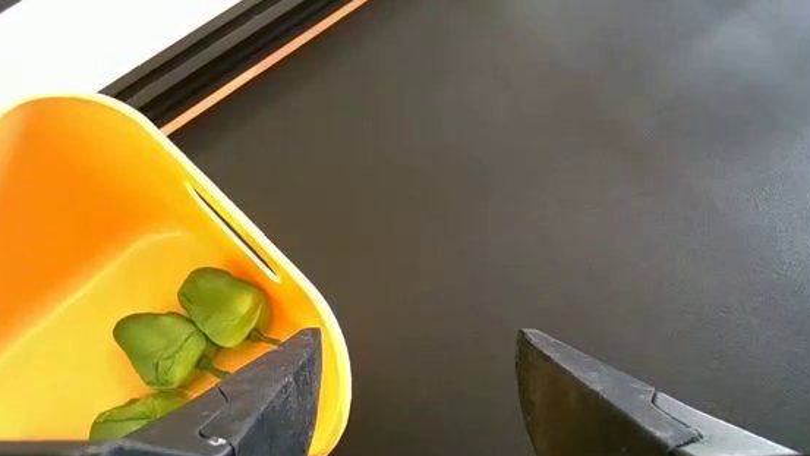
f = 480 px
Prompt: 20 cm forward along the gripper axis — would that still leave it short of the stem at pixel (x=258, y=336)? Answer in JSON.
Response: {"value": false}

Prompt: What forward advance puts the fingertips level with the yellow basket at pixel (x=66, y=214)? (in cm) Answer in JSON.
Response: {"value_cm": 9}

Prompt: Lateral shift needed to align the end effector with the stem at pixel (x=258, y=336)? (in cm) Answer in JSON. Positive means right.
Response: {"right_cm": -6}

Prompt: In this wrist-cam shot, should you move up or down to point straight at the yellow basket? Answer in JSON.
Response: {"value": "up"}

